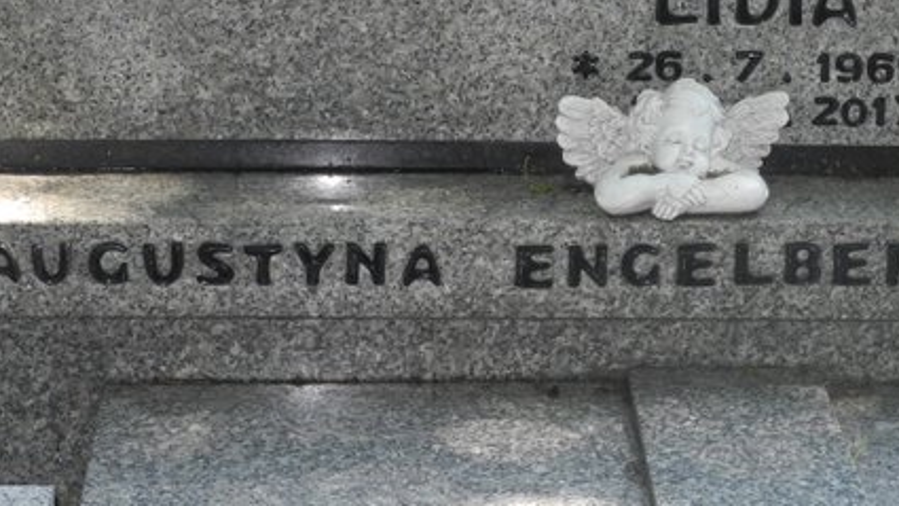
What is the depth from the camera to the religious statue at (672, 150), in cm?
271.5
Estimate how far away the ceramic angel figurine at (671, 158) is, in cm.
271.5
